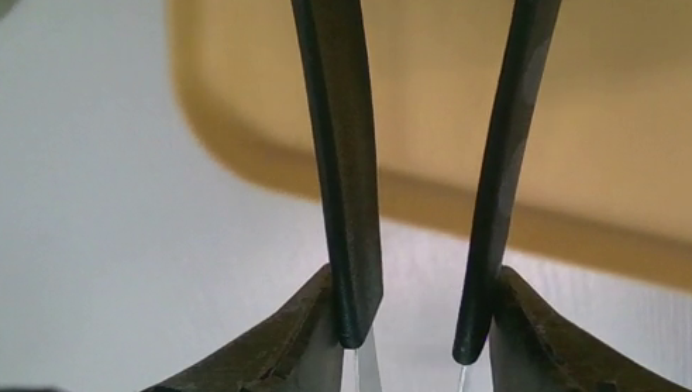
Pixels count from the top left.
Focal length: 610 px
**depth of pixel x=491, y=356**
5.2 in

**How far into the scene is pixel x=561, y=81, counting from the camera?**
6.4 in

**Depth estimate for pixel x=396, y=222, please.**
7.4 in

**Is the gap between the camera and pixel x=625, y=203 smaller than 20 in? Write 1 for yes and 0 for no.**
1

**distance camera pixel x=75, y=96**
8.7 in

